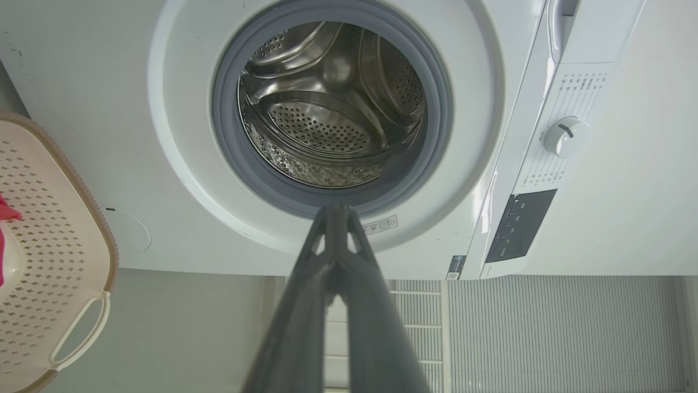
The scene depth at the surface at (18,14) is 35.5cm.
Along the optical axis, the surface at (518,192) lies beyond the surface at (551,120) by 6.8cm.
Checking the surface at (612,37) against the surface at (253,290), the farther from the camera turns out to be the surface at (253,290).
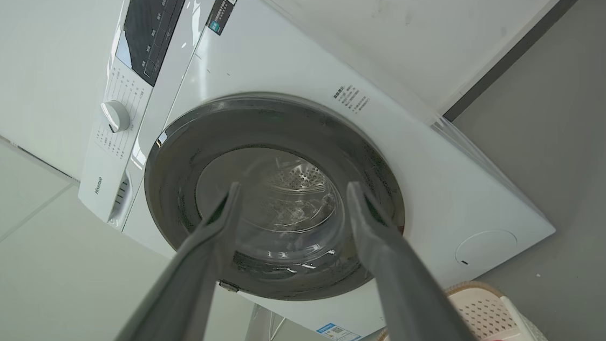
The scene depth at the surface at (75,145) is 118.4cm.
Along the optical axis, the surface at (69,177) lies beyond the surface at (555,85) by 56.5cm.
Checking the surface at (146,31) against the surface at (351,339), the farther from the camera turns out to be the surface at (351,339).
